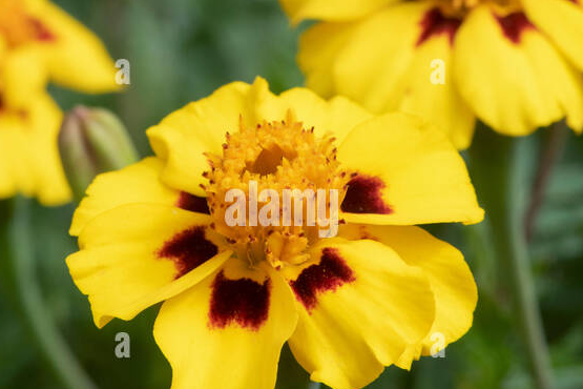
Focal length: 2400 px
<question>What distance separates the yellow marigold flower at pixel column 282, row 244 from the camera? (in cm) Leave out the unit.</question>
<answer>23.6</answer>
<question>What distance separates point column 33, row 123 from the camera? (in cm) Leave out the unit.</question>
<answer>29.1</answer>
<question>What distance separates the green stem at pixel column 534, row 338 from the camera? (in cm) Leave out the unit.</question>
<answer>27.5</answer>
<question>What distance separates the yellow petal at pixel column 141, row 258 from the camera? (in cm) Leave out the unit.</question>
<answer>23.7</answer>
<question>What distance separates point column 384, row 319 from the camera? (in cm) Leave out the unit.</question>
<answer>22.9</answer>
